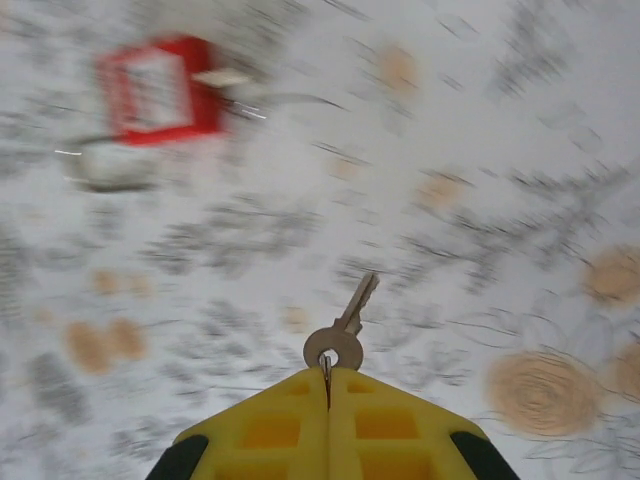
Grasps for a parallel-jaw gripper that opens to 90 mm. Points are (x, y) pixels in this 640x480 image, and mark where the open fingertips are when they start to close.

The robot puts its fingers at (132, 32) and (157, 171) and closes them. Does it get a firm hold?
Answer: Yes

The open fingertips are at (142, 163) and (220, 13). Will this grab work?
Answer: Yes

